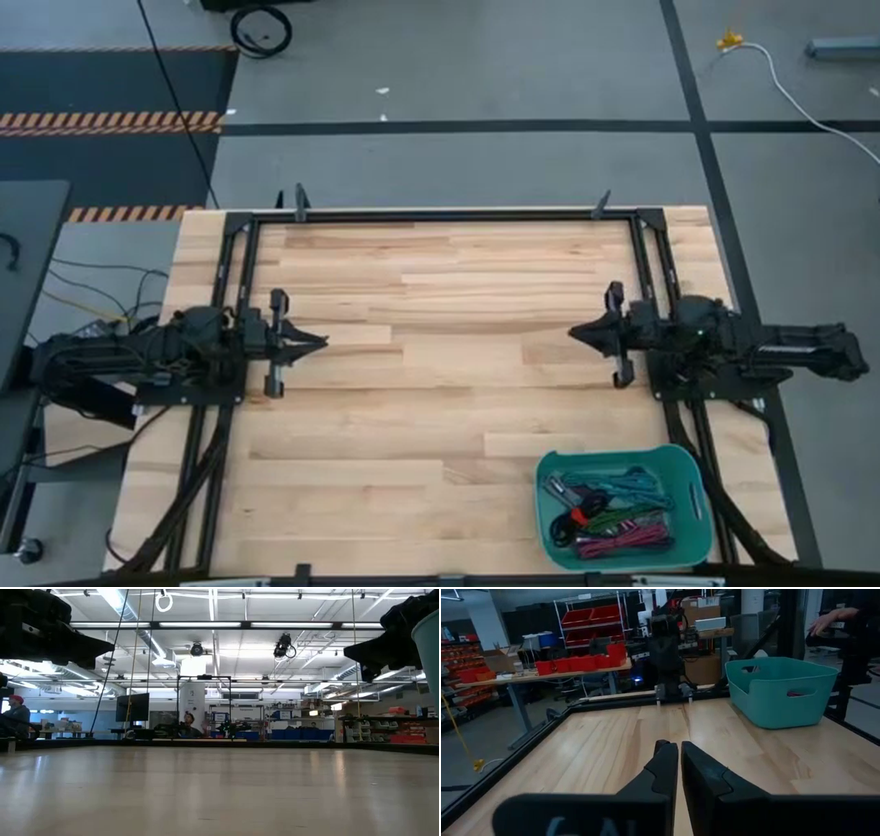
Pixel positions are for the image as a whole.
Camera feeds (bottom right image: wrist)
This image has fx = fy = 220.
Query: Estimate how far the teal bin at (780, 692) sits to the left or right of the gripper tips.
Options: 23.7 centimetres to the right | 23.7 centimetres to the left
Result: 23.7 centimetres to the right
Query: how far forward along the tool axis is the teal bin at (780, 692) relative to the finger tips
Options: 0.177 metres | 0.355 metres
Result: 0.355 metres
